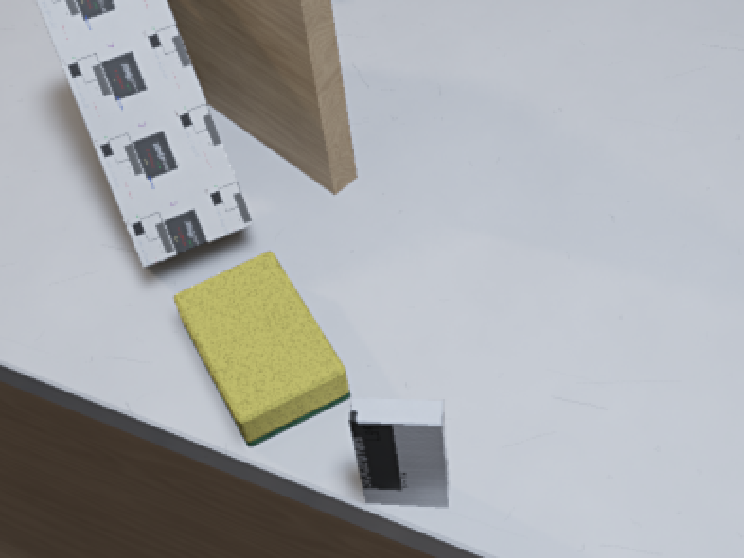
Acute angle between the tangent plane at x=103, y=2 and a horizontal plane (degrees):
44
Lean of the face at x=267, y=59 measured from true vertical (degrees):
0
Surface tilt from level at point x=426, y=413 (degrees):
1
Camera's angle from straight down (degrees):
37
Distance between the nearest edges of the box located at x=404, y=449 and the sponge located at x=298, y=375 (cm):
5
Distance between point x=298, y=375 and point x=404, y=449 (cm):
10
